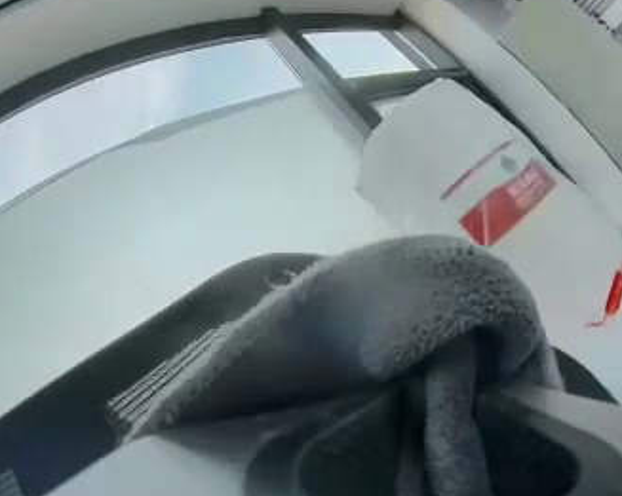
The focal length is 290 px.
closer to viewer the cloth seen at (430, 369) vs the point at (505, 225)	The cloth seen at (430, 369).
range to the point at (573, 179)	106.9 cm.
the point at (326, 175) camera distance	100.3 cm.
